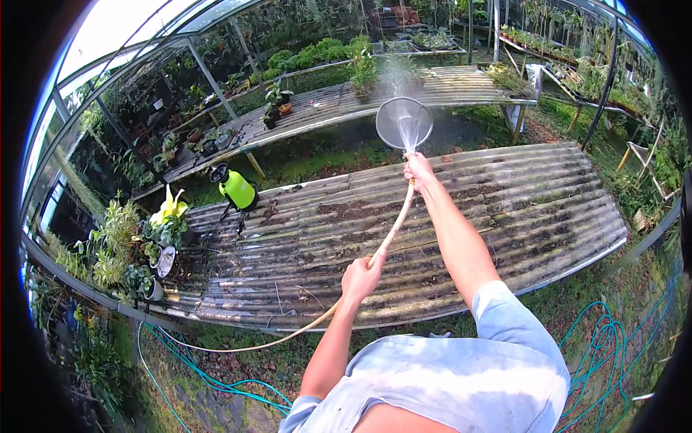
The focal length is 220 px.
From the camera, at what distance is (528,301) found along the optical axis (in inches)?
46.57

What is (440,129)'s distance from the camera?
205.5 cm

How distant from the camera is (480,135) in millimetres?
2032

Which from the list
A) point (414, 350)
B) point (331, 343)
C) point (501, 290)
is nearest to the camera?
point (501, 290)

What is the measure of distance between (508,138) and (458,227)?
232.9 centimetres

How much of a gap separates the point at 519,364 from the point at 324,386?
1.165 feet

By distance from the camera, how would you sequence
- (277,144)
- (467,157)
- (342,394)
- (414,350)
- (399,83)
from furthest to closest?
(277,144) > (399,83) > (467,157) > (414,350) > (342,394)

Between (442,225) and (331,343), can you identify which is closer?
(331,343)

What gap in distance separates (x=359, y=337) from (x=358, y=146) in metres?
1.79

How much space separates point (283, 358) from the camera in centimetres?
130.3

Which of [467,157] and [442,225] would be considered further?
[467,157]

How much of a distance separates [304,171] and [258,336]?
1.64 m

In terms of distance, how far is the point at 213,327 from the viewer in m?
1.43

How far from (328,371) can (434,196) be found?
1.474 ft

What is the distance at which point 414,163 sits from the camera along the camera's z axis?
54.9 centimetres

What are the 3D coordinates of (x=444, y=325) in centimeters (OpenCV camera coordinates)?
(57.2, 69.1, 128.3)

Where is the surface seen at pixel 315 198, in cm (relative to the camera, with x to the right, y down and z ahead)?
(-27.5, -14.4, 137.2)

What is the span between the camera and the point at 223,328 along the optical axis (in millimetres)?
1427

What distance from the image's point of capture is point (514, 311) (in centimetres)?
24.3

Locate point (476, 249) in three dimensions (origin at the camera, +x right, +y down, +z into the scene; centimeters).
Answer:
(22.6, 5.4, 38.2)

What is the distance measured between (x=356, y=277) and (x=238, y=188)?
3.675 ft

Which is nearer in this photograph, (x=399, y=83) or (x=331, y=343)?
(x=331, y=343)

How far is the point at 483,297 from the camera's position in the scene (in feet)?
0.97
